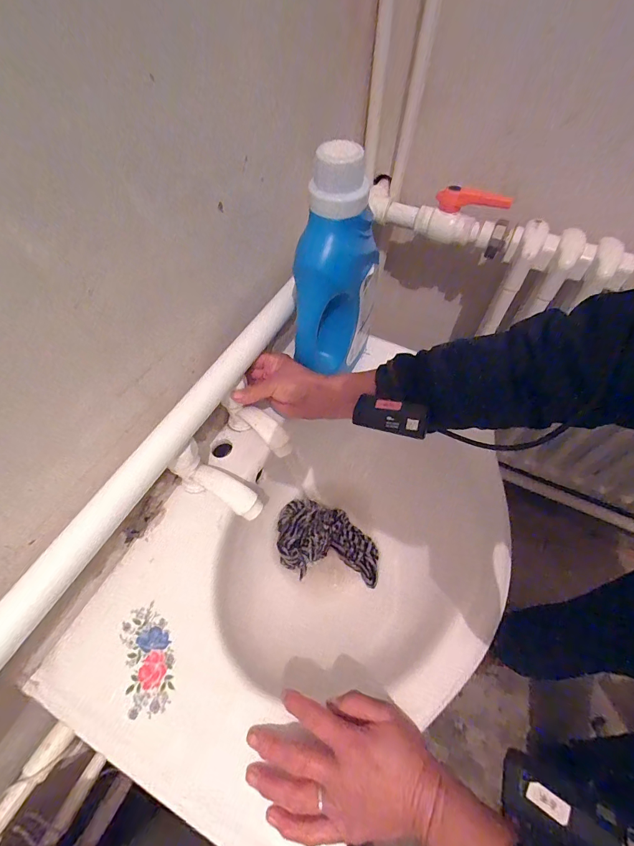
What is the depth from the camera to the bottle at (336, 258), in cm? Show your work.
Edge pixels: (356, 144), (317, 373)
True size across the line of sight ≈ 27.2 cm
Size in pixels = √((356 − 317)² + (373 − 144)²) = 232 px
Focal length ≈ 370 px
Depth = focal length × true size ÷ size in pixels = 370 × 27.2 ÷ 232 = 43.4 cm
